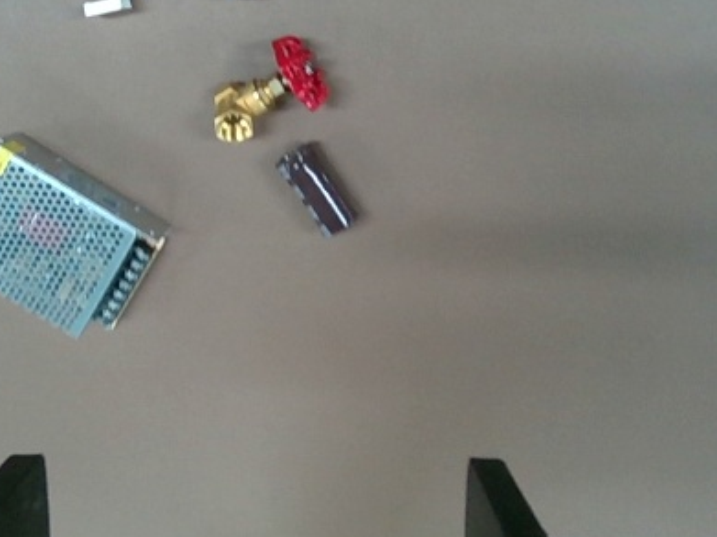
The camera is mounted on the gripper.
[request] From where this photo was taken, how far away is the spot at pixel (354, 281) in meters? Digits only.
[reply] 0.525
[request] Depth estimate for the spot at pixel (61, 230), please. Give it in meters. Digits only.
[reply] 0.474
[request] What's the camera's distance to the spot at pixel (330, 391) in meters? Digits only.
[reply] 0.557
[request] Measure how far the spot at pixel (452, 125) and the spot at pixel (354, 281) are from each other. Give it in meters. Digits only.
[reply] 0.132
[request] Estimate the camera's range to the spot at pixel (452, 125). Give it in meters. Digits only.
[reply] 0.484
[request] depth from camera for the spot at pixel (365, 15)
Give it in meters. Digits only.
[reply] 0.458
